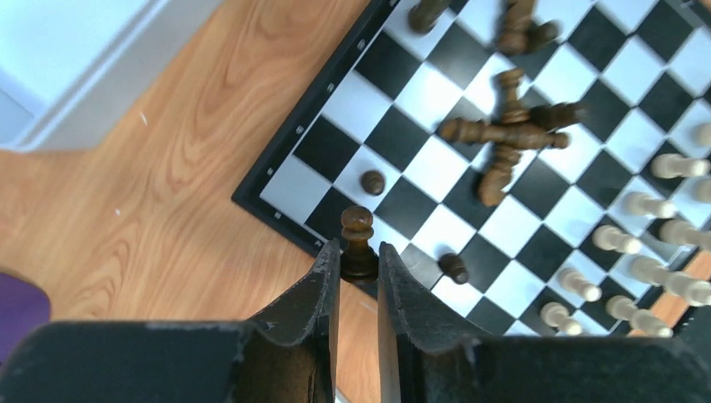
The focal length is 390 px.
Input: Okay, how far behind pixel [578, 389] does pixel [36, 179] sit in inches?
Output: 8.8 inches
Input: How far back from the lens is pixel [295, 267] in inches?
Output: 10.7 inches
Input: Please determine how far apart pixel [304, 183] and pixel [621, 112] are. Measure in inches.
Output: 8.3 inches
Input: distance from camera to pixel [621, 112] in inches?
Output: 9.8 inches
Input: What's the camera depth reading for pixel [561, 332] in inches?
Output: 10.6 inches
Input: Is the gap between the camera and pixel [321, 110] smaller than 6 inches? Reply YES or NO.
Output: NO
